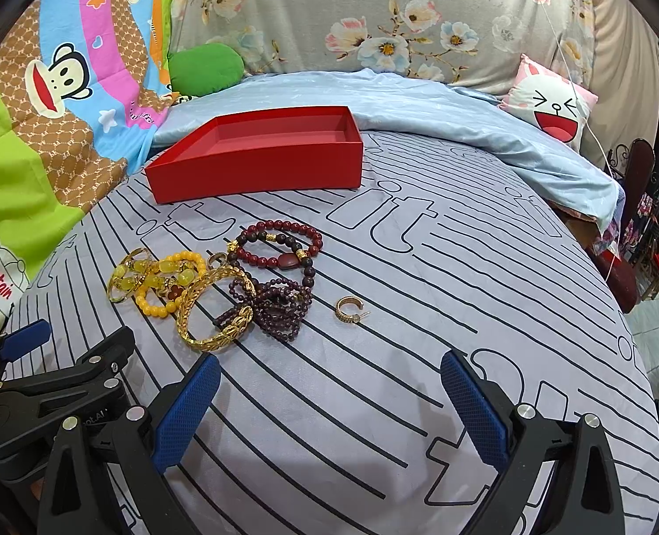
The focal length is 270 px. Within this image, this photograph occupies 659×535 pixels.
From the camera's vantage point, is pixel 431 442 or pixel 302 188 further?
pixel 302 188

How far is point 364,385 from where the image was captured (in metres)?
0.13

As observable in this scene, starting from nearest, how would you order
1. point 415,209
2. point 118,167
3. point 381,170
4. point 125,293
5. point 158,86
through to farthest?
point 125,293
point 415,209
point 381,170
point 118,167
point 158,86

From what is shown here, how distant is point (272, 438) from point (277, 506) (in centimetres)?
3.5

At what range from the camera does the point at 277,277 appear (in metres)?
0.19

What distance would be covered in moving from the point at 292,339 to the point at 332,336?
23mm

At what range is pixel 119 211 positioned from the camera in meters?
0.27

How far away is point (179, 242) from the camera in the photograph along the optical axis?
219 mm

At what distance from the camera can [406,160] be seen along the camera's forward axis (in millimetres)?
341

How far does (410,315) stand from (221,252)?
0.15 meters

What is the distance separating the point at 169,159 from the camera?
29.0 centimetres

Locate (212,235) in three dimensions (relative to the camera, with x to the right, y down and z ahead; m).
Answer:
(-0.103, -0.029, 0.224)

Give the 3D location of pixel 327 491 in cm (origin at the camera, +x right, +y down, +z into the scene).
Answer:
(-0.1, 9.7, 8.9)

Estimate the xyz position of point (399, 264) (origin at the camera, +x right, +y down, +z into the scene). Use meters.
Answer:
(0.051, -0.002, 0.194)

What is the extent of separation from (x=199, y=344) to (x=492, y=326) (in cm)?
18.0

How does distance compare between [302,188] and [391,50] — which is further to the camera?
[391,50]

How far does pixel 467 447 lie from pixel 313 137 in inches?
17.51

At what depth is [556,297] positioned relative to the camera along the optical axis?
164mm

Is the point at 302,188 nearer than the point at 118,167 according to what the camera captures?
Yes

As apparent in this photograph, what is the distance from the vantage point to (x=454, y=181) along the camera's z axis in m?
0.30

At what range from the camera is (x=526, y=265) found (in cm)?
19.2

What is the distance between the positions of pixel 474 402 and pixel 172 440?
10.0 centimetres

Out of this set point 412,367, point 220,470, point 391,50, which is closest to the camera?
point 220,470
